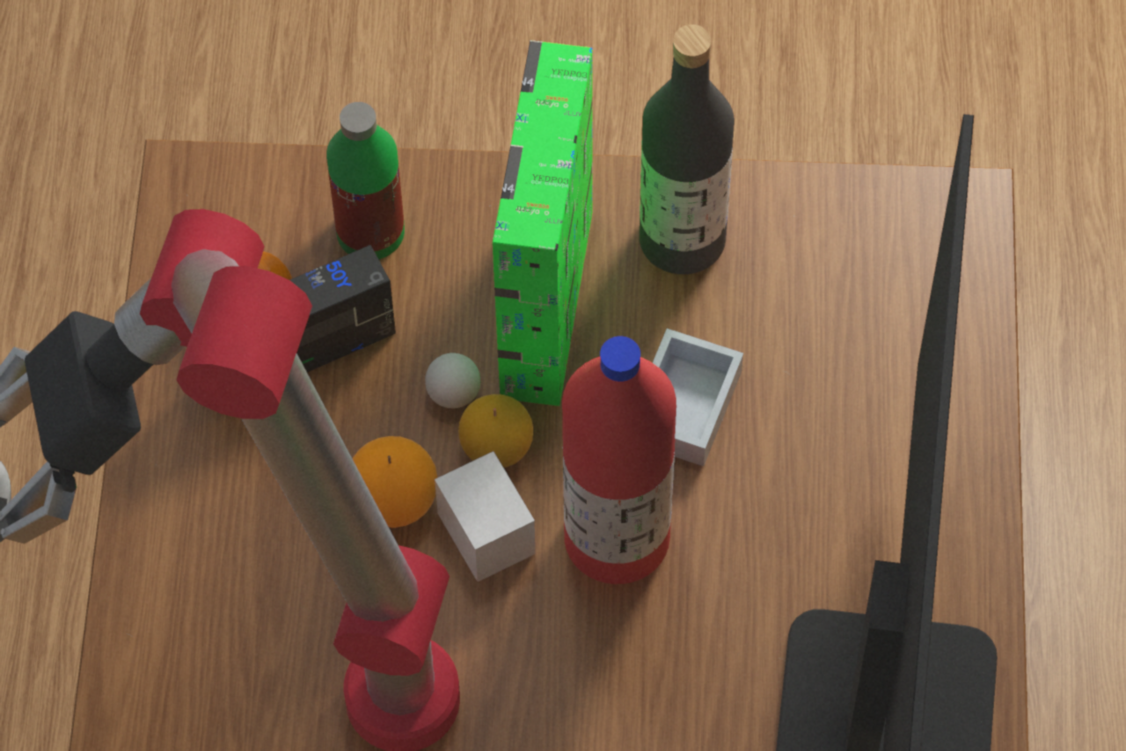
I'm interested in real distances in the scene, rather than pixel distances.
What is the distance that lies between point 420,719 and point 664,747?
198 millimetres

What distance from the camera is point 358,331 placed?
2773mm

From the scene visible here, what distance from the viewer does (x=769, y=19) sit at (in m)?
3.806

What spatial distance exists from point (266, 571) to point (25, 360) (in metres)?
0.341

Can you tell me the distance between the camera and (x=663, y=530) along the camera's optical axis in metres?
2.651

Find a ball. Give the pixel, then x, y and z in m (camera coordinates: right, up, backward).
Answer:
(452, 380), at (-0.092, -0.004, -2.735)

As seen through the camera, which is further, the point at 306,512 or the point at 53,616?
the point at 53,616

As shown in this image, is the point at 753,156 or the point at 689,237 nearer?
the point at 689,237

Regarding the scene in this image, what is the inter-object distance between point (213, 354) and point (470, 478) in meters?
0.577

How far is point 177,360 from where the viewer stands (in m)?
2.796

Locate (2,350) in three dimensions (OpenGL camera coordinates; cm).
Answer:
(-61.7, 2.8, -360.1)

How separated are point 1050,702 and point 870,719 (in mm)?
924

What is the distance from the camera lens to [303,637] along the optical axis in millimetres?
2671

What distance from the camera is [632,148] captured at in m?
3.722

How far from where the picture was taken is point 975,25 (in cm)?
380.0

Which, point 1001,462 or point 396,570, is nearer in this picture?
point 396,570

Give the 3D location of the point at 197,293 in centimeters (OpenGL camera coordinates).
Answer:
(-24.9, 5.6, -223.2)

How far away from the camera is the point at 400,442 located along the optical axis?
268.5 cm
